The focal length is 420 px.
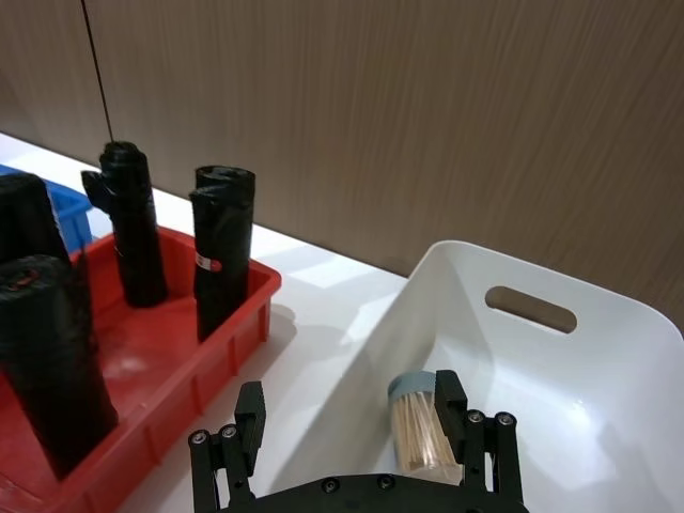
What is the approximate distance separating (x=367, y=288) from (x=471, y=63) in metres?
0.260

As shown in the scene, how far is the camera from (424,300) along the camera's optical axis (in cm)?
38.9

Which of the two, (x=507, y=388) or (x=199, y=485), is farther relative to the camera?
(x=507, y=388)

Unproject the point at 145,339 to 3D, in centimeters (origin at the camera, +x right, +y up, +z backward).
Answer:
(-18.2, -7.7, -39.3)

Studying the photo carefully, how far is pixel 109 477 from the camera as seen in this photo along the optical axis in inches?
10.03

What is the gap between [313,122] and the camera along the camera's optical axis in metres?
0.479

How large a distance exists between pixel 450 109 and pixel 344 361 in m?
0.266

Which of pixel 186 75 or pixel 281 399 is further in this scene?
pixel 186 75

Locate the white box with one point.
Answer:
(599,364)

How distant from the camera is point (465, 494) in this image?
11.4 centimetres

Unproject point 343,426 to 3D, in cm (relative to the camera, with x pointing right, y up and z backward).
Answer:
(0.2, -11.2, -27.5)

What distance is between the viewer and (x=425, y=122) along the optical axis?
0.425 meters

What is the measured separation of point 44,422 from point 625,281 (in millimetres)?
497

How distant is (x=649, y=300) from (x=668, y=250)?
59mm

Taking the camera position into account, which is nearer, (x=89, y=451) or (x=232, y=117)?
(x=89, y=451)

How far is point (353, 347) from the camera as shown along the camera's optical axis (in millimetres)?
420

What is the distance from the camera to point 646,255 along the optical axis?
40.0cm

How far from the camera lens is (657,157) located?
1.172 ft
